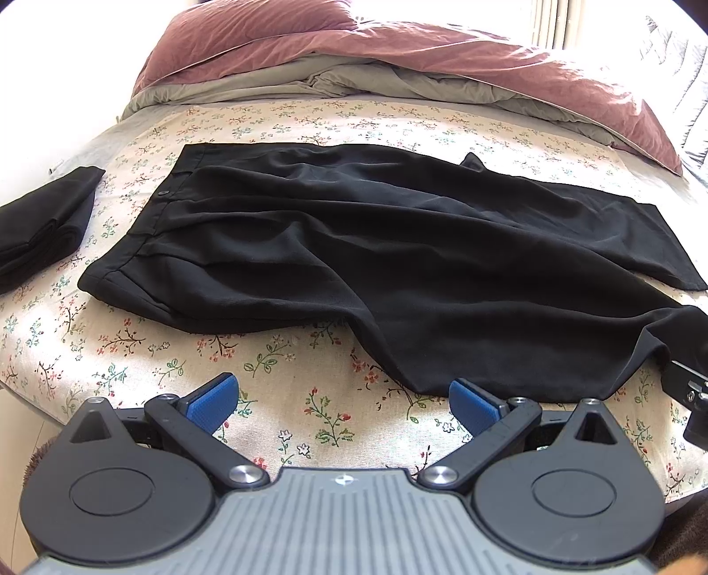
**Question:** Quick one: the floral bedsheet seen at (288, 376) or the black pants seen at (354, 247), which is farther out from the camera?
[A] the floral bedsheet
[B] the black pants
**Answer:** [B] the black pants

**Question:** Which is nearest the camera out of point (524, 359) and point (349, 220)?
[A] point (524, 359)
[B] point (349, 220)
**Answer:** [A] point (524, 359)

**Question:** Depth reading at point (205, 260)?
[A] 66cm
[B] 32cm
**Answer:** [B] 32cm

